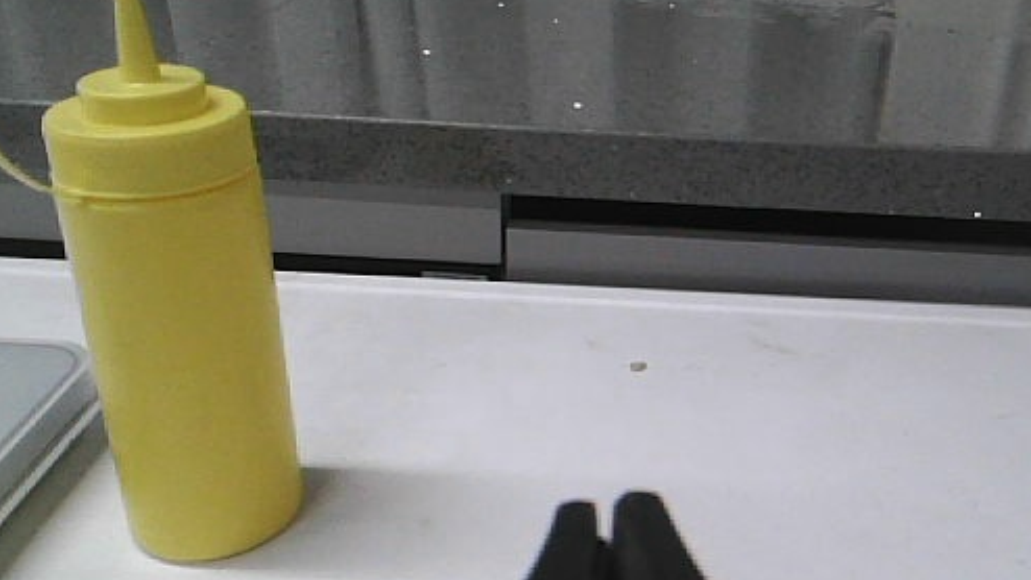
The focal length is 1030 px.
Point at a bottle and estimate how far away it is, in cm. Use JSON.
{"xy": [172, 322], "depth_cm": 32.7}
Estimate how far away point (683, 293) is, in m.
0.60
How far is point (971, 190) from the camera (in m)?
0.56
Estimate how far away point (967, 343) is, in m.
0.55
